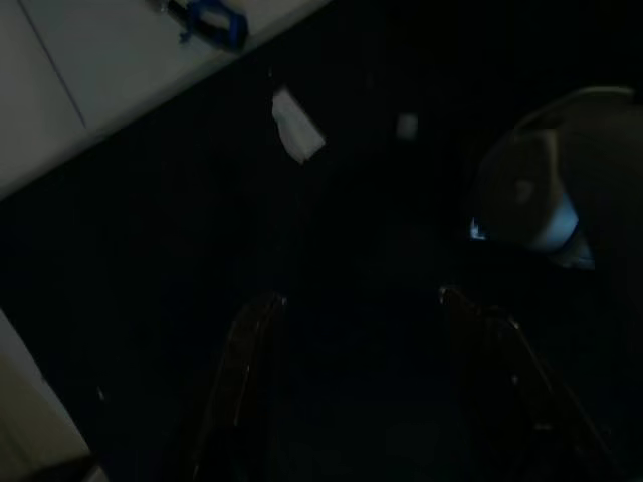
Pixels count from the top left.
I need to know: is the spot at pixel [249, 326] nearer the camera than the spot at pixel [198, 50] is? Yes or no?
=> Yes
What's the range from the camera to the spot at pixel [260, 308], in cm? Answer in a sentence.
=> The camera is 9.3 cm from the spot at pixel [260, 308].
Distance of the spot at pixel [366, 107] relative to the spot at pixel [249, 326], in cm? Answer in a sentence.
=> It's about 43.3 cm.
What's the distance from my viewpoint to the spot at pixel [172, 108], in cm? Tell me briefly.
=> 50.8 cm from the camera.
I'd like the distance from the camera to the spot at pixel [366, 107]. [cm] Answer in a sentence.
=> Its depth is about 47.8 cm.
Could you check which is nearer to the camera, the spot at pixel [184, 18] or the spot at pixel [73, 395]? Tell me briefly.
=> the spot at pixel [184, 18]
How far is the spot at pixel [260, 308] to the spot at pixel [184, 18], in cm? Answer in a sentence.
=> It comes to 50.2 cm.
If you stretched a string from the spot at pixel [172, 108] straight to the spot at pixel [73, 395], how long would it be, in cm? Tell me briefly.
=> Best guess: 44.6 cm.
